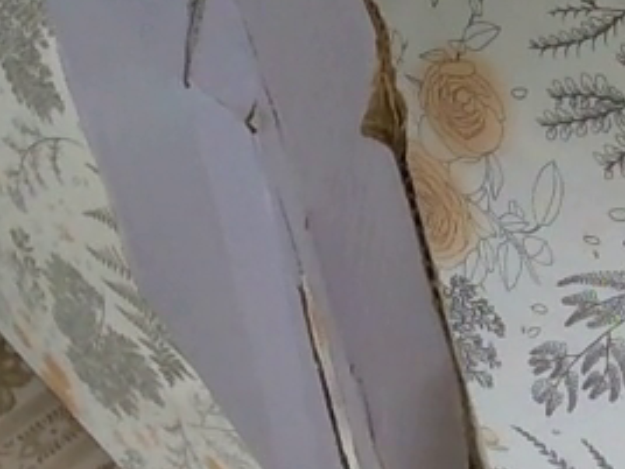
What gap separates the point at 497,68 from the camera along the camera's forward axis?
0.213m

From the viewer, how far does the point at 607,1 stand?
7.14 inches

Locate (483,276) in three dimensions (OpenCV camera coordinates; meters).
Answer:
(0.049, 0.012, 0.258)

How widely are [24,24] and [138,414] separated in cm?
28.0

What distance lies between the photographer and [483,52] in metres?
0.213

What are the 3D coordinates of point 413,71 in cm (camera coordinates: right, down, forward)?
(2.6, -4.1, 23.4)

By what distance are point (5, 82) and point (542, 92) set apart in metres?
0.300

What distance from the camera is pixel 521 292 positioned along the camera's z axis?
24.9 centimetres

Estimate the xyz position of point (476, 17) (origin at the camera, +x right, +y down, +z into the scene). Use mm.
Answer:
(38, -50, 209)

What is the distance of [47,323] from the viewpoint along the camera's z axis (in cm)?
61.5

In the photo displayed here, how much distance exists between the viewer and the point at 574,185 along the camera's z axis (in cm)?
21.4

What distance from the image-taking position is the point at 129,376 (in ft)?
1.814

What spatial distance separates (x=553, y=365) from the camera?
25.6cm

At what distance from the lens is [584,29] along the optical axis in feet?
0.621
